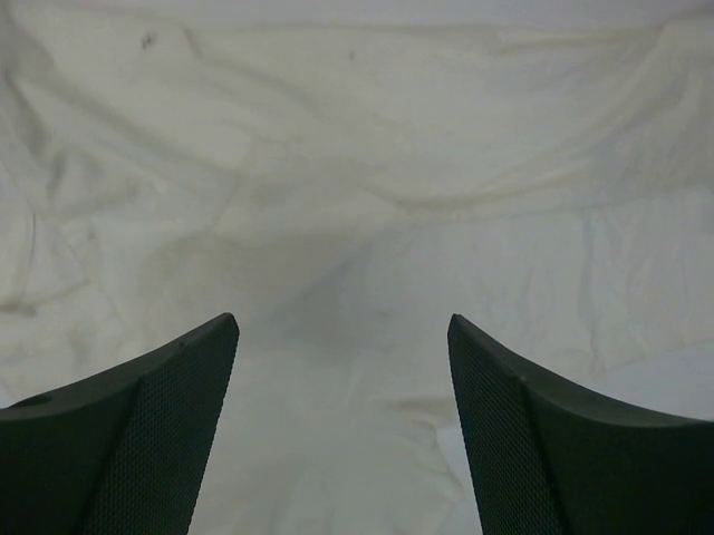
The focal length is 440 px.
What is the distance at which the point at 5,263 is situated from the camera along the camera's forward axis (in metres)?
0.249

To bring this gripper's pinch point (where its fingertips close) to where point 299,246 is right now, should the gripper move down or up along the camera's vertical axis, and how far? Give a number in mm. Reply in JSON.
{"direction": "up", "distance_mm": 33}

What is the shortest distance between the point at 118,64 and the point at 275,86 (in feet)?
0.304

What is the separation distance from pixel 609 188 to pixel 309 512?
36.7 cm

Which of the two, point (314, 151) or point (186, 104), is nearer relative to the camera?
point (186, 104)

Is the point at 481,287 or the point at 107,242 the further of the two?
the point at 481,287

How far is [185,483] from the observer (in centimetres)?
10.6

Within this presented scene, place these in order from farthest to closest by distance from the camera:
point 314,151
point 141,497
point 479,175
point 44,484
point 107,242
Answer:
point 479,175
point 314,151
point 107,242
point 141,497
point 44,484

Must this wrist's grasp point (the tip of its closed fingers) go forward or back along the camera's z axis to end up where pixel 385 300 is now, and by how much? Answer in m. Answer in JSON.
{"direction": "forward", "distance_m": 0.175}

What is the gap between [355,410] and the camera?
327 millimetres

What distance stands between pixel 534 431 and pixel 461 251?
27.4 centimetres

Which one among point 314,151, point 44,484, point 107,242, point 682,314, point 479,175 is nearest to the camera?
point 44,484

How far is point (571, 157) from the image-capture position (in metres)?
0.368

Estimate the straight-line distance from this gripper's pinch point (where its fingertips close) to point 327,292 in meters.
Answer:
0.161

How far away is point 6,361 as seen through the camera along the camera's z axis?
25.4 cm

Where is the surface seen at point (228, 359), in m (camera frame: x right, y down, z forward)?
(-0.041, 0.028, 0.141)

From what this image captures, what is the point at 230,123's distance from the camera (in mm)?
281

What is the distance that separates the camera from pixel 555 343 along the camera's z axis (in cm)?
38.2

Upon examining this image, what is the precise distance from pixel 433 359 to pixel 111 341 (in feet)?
0.743

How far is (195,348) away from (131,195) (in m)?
0.194

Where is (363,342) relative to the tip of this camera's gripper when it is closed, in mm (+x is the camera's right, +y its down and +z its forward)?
(11, 36, 174)

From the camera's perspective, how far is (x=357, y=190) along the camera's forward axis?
307 millimetres

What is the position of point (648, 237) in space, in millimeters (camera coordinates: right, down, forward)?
(273, -32, 407)

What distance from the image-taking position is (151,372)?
0.300 feet

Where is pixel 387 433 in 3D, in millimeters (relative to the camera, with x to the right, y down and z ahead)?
(24, 125, 337)

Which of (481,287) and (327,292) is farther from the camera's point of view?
(481,287)

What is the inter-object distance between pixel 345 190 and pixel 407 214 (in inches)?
1.99
